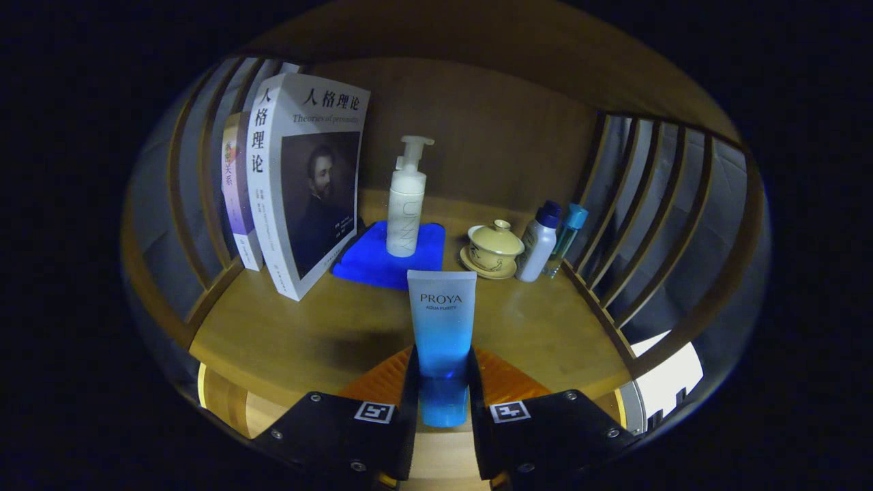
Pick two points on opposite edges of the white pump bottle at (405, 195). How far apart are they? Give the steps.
Actual size ≈ 4.1 cm
Edges: (389, 193), (423, 199)
Size in the image = √((423 − 389)² + (199 − 193)²) = 35 px
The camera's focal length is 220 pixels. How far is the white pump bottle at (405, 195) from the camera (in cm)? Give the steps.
Depth = focal length × actual size / size in the image = 220 × 4.1 / 35 = 25.8 cm
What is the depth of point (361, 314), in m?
0.218
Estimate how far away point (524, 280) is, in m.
0.317
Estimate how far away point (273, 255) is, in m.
0.171
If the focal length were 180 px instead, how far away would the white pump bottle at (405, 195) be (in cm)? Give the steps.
Depth = focal length × actual size / size in the image = 180 × 4.1 / 35 = 21.1 cm
